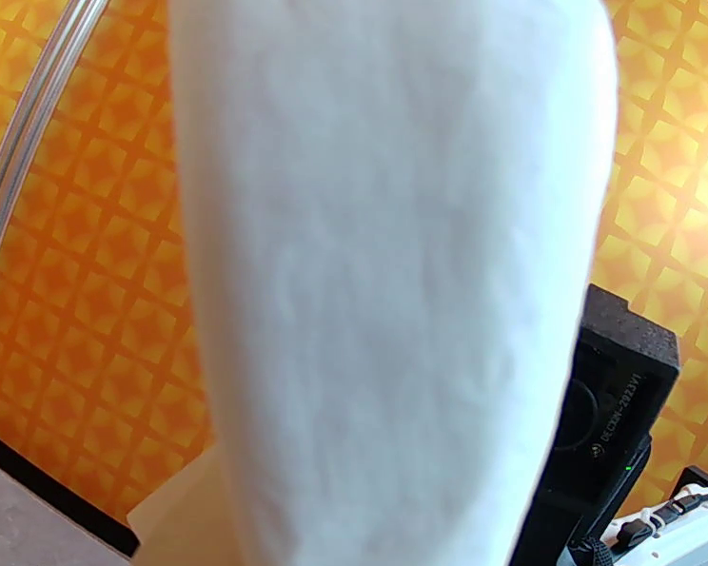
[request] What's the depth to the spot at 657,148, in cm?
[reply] 64.1
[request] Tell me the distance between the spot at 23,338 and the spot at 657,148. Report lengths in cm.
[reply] 81.0
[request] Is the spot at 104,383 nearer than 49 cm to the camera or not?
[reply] no
